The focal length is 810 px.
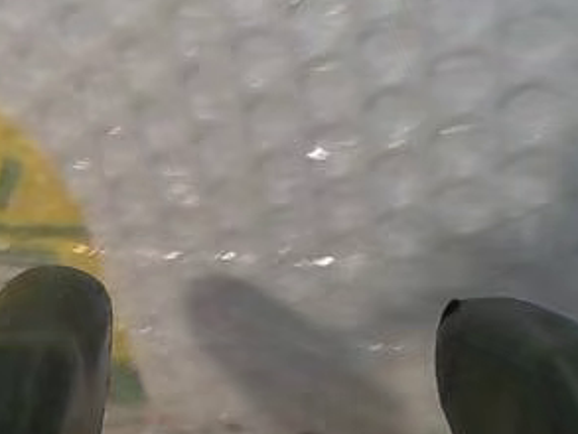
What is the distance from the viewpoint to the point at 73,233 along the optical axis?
13.5 centimetres

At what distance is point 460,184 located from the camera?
11.2cm

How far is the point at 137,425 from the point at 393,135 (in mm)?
89

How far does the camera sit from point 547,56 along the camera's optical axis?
100 millimetres

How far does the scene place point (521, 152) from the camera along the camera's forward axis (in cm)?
10.7

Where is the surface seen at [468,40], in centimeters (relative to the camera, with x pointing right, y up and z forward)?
(2.2, 2.2, 10.1)

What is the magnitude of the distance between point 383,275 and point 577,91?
0.04 m

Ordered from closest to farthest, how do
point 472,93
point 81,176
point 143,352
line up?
1. point 472,93
2. point 81,176
3. point 143,352

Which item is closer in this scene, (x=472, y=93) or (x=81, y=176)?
(x=472, y=93)

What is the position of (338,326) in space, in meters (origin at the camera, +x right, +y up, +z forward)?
(0.008, -0.018, 0.132)

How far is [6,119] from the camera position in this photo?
0.410 feet

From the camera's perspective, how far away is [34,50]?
116 millimetres

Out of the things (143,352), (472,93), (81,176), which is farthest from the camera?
(143,352)

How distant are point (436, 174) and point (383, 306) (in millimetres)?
25

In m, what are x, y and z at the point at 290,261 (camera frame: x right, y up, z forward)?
(0.000, -0.007, 0.127)

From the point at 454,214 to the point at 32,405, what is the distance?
6.8 cm

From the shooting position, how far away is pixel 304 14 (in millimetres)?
104

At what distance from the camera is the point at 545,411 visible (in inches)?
3.04

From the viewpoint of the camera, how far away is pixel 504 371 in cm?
9.4

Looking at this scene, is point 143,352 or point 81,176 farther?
point 143,352

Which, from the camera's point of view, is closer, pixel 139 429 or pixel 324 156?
pixel 324 156

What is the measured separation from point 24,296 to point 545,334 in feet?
0.20

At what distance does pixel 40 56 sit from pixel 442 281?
0.07 m
